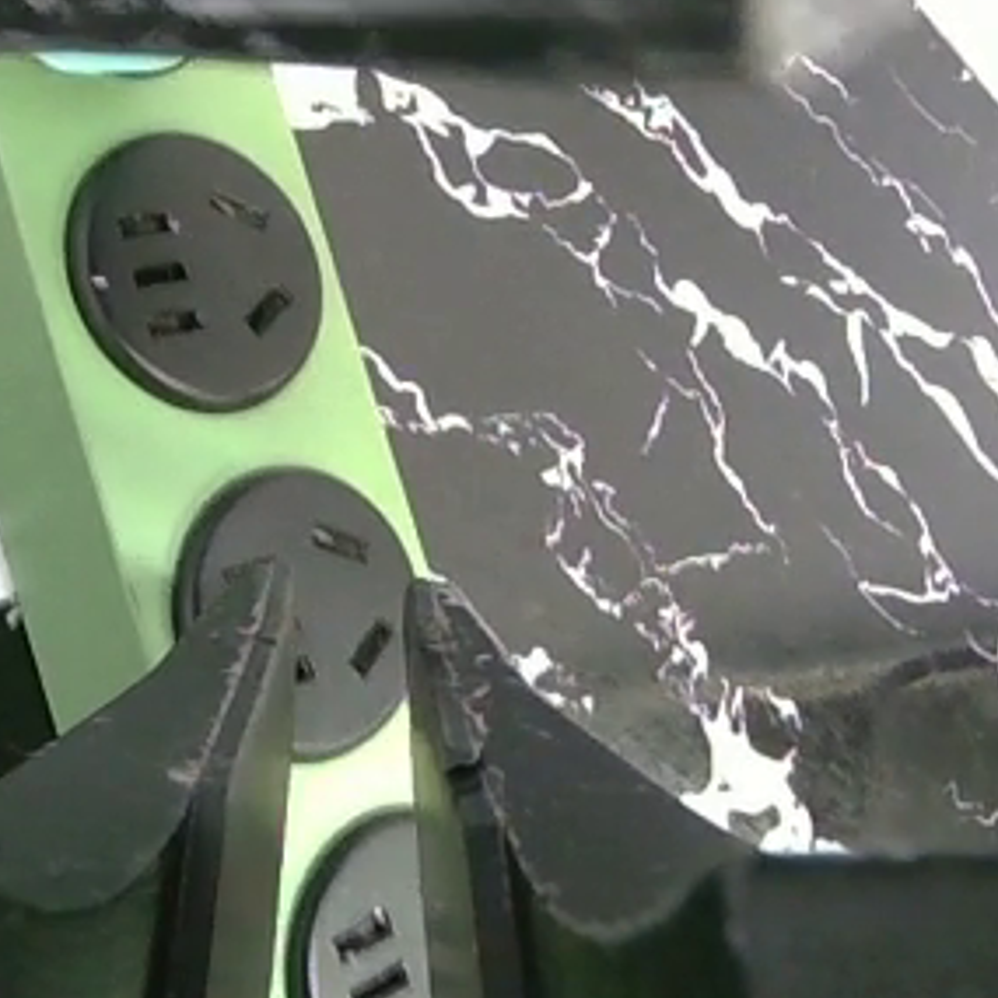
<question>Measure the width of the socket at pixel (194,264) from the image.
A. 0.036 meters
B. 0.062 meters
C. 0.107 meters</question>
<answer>A</answer>
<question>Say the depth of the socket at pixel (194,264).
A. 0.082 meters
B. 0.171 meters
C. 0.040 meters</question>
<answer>B</answer>
